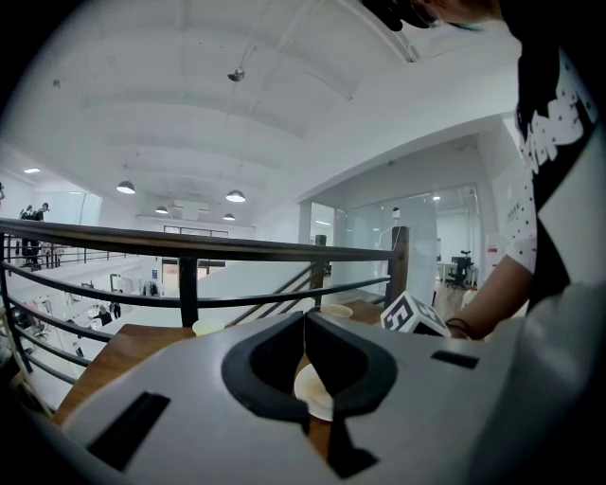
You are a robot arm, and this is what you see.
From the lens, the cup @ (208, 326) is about 0.27 m away.
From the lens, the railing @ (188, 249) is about 0.41 m away.
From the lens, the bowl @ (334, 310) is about 0.52 m away.
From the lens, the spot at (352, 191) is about 3.97 m away.
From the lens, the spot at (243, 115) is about 2.27 m away.
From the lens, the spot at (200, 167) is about 3.68 m away.
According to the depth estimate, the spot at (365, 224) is 3.85 m from the camera.
